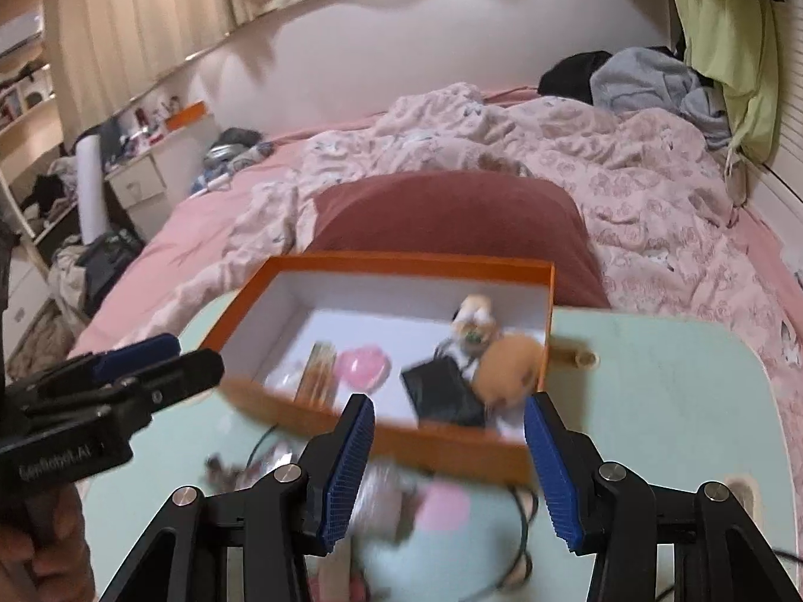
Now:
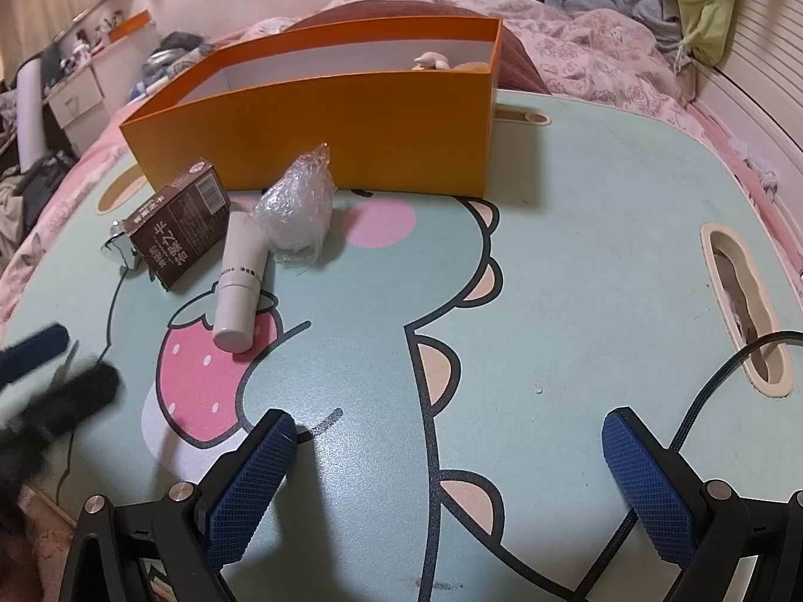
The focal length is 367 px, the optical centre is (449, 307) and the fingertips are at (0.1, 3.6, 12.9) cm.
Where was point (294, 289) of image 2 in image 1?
[376, 561]
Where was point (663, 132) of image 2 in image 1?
[707, 341]
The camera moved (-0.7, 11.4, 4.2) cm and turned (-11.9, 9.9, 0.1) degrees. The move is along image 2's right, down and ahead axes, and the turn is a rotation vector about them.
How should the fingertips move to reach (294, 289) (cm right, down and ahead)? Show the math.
Same point in image 1: (376, 561)
Lens distortion: too large to triangulate
Depth ≈ 14.3 cm
Right of the camera ≈ -6.5 cm
Down from the camera ≈ -0.8 cm
From the fingertips = (right, down, depth) - fingertips = (-6.5, -0.8, 14.3) - (0.1, 3.6, 12.9) = (-6.6, -4.4, 1.4) cm
Would the fingertips close on that exact spot? no
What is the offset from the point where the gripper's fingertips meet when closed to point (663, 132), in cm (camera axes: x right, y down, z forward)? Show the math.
Same point in image 1: (707, 341)
Lens distortion: too large to triangulate
Depth ≈ 23.0 cm
Right of the camera ≈ 16.9 cm
Down from the camera ≈ -13.8 cm
From the fingertips = (right, down, depth) - fingertips = (16.9, -13.8, 23.0) - (0.1, 3.6, 12.9) = (16.8, -17.4, 10.1) cm
Would the fingertips close on that exact spot? no
